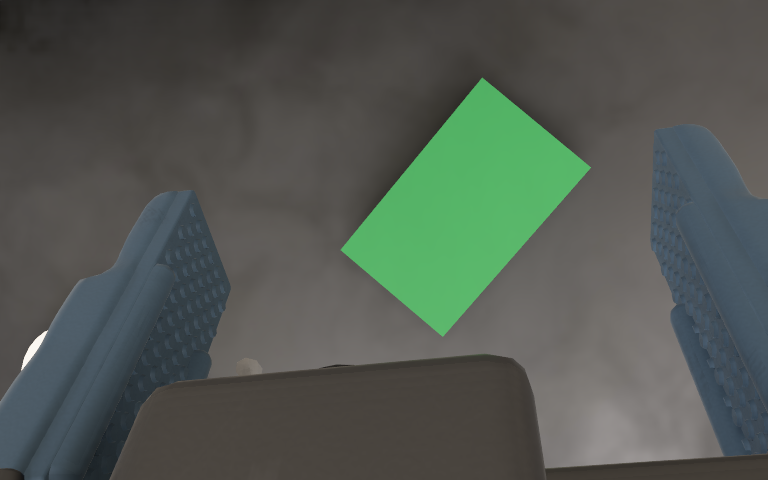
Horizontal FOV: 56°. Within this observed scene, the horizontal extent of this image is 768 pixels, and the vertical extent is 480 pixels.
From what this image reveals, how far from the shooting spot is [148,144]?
0.499 metres

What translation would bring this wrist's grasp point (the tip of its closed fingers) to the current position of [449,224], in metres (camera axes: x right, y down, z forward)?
(0.030, -0.004, 0.268)

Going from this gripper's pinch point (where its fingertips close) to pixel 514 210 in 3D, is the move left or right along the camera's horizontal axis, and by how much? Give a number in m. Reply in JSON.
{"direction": "right", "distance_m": 0.067}

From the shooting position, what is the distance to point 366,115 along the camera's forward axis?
1.565 ft

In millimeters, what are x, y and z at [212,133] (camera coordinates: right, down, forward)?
(-116, -72, 492)

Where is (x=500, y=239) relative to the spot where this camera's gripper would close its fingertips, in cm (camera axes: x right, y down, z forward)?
(5.9, 0.5, 26.5)

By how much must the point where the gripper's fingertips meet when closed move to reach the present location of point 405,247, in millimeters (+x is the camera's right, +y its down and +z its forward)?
(4, 10, 273)

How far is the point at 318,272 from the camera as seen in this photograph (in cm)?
49.2

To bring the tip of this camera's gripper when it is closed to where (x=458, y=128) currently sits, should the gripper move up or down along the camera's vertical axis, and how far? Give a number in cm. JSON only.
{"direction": "up", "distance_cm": 5.9}

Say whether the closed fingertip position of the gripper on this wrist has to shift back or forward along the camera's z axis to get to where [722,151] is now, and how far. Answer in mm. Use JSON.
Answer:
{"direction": "back", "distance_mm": 26}

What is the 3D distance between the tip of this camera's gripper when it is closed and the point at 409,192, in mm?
271

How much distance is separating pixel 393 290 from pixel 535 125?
0.414ft

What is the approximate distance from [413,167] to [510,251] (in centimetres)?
7.5

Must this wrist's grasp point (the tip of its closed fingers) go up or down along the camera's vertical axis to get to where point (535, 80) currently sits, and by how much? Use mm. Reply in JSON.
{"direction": "up", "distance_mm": 95}

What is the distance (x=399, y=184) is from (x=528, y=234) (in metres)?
0.080

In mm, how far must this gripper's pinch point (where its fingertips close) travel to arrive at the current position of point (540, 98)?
327

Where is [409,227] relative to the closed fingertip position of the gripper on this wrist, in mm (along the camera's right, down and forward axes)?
(7, -2, 272)

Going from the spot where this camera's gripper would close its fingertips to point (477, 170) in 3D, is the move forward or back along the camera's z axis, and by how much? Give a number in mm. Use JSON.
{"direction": "forward", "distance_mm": 263}

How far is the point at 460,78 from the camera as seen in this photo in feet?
1.530

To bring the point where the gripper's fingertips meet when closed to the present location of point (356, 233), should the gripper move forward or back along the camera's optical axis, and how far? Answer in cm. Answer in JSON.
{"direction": "forward", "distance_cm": 27.7}
